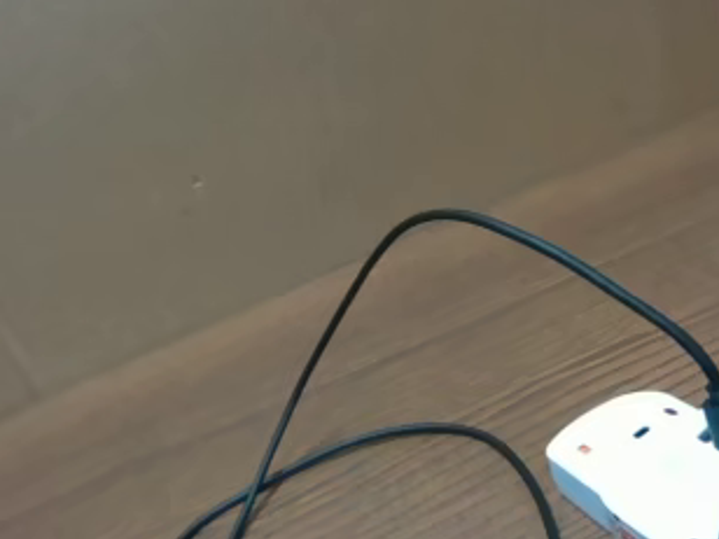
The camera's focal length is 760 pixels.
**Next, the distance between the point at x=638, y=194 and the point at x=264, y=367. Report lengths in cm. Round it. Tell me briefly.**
Around 32 cm.

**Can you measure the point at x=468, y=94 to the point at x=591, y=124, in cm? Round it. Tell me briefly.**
They're about 12 cm apart.

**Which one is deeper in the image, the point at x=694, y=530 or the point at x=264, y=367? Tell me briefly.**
The point at x=264, y=367.

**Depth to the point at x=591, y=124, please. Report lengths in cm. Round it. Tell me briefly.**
Close to 66 cm.

